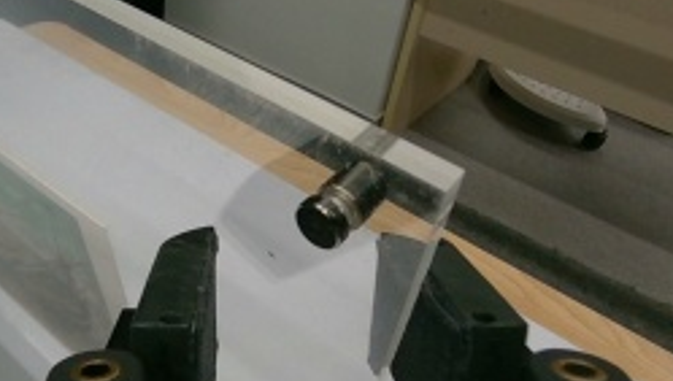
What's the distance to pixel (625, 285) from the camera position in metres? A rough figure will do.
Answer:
About 1.4 m from the camera.
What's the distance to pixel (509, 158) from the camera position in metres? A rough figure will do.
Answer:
About 1.7 m from the camera.
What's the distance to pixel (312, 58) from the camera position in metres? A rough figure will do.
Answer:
About 1.6 m from the camera.
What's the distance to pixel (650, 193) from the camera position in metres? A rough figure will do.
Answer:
About 1.7 m from the camera.
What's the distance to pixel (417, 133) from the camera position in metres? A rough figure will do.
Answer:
About 1.7 m from the camera.
